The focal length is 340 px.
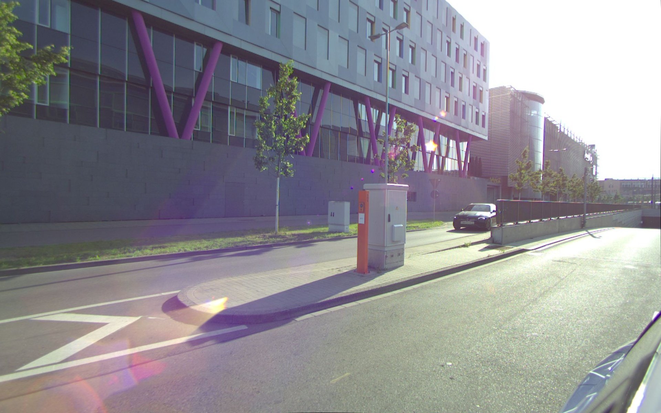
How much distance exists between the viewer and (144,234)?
13704mm

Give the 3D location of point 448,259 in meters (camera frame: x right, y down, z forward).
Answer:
(3.05, 1.37, 8.52)

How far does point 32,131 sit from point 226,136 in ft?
36.1

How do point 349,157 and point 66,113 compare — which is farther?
point 349,157

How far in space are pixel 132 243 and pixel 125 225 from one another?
647cm

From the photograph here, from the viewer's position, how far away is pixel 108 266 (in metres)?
7.66

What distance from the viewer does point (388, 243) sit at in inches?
285

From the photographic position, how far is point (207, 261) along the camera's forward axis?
8409mm

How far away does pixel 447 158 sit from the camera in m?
52.5

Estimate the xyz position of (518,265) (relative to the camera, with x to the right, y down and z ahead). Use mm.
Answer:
(4772, 1502, 8452)

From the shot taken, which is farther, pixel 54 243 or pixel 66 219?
pixel 66 219

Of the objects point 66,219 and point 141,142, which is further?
point 141,142

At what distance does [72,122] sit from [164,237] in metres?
11.3

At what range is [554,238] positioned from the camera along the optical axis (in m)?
15.4

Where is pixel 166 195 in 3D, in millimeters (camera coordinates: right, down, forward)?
(-9821, -405, 20996)

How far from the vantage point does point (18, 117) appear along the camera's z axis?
1615 cm

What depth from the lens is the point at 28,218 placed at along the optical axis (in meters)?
16.5

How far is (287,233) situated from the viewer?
14260 mm

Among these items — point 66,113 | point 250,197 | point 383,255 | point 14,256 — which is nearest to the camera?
point 383,255

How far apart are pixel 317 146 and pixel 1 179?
21716mm

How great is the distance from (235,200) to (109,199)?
7.73 m

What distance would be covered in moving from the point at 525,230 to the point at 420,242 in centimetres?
589

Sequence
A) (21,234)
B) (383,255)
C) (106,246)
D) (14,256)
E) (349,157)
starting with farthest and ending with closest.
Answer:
(349,157) → (21,234) → (106,246) → (14,256) → (383,255)
